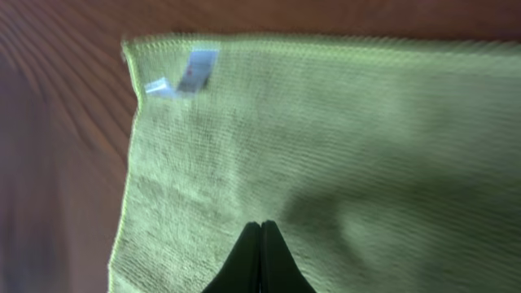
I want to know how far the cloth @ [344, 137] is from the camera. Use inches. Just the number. 4.0
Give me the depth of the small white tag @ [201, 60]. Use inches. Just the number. 5.4
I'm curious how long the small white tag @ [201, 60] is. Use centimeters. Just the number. 2.4
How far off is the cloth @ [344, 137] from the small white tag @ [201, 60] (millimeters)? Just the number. 83
